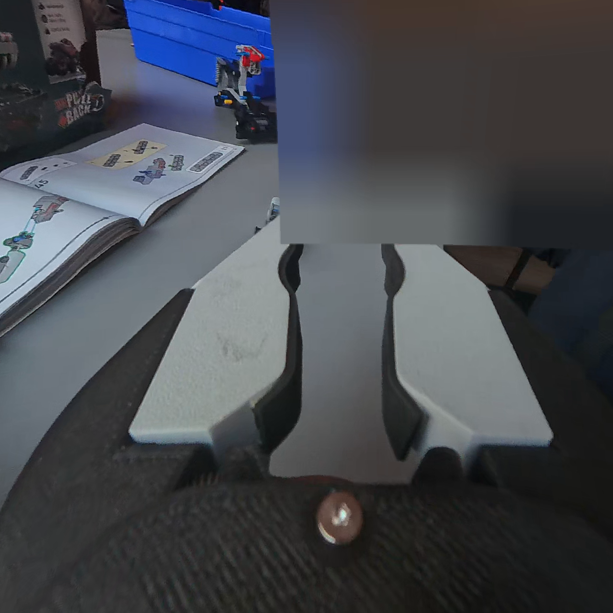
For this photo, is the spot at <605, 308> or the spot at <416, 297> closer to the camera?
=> Should be the spot at <416, 297>.
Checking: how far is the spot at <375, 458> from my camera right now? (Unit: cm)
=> I'd estimate 19.2 cm.
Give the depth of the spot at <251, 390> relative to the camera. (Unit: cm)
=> Its depth is about 7.5 cm.
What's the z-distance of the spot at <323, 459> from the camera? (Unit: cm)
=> Maybe 18.9 cm.
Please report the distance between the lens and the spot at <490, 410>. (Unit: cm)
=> The camera is 6.8 cm from the spot at <490, 410>.
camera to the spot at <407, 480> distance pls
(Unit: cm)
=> It's roughly 18.6 cm from the lens.
